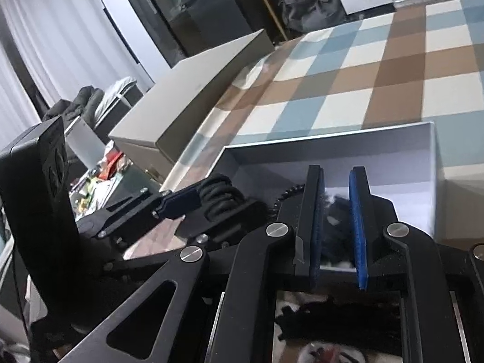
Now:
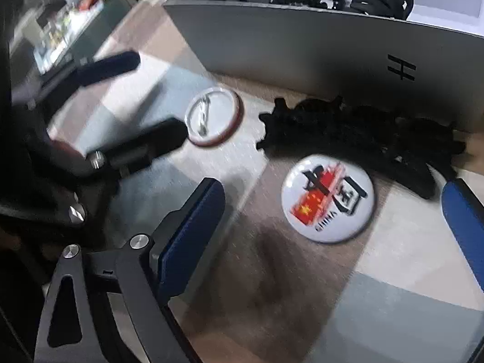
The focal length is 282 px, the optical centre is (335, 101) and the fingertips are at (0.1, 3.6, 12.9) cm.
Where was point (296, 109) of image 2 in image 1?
[295, 312]
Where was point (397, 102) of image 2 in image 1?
[377, 297]
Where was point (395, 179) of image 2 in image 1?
[378, 349]
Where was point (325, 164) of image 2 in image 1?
[325, 346]
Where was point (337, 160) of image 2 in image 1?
[333, 343]
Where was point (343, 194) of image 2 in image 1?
out of view
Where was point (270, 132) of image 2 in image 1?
[284, 330]
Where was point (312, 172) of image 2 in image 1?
[316, 352]
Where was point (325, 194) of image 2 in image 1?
out of view
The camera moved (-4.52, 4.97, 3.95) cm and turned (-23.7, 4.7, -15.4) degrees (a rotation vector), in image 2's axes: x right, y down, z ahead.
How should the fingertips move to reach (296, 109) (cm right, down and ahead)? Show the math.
Same point in image 1: (295, 312)
Lens distortion: too large to triangulate
Depth ≈ 13.8 cm
Right of the camera = (x - centre x) × depth / focal length = (296 - 335) × 13.8 / 282 = -1.9 cm
Down from the camera = (y - centre y) × depth / focal length = (109 - 101) × 13.8 / 282 = 0.4 cm
Offset = (right, down, depth) - fingertips = (-1.9, 0.4, 13.8) - (0.1, 3.6, 12.9) = (-2.0, -3.2, 0.9) cm
Would the fingertips close on that exact spot? no
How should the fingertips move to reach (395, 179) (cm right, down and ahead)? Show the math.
Same point in image 1: (378, 349)
Lens distortion: too large to triangulate
Depth ≈ 12.1 cm
Right of the camera ≈ 2.7 cm
Down from the camera ≈ 3.5 cm
Offset = (right, down, depth) - fingertips = (2.7, 3.5, 12.1) - (0.1, 3.6, 12.9) = (2.6, -0.1, -0.8) cm
Would the fingertips close on that exact spot? maybe
